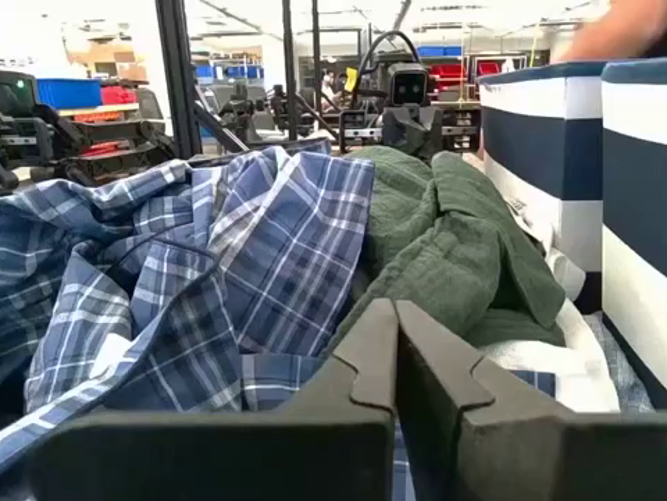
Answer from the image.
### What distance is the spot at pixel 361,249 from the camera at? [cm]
Approximately 28.1 cm.

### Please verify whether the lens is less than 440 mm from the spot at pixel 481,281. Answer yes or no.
yes

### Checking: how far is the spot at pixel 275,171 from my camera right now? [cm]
I'd say 28.7 cm.

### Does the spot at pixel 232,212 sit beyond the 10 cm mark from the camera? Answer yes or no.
yes

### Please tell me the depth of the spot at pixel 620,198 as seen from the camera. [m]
It's roughly 0.274 m from the lens.

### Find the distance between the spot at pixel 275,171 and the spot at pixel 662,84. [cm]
20.7 cm

